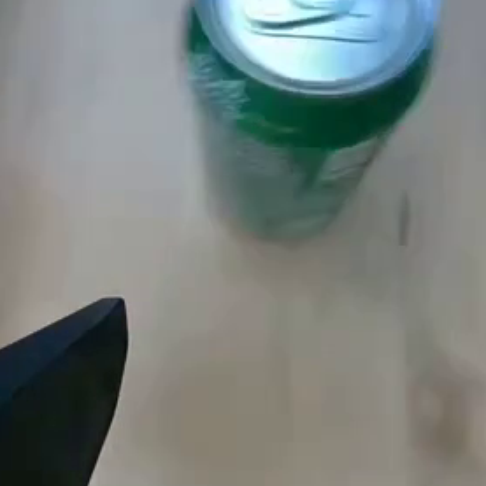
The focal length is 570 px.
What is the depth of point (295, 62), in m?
0.13
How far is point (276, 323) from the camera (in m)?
0.24
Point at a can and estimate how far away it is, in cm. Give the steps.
Location: (313, 16)
Endpoints: (190, 73), (425, 73)
Size in pixels = 425 - 190 = 235 px
Actual size ≈ 5.8 cm
Distance from the camera = focal length * actual size / size in pixels = 570 * 5.8 / 235 = 14.1 cm
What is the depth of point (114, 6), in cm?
26.5
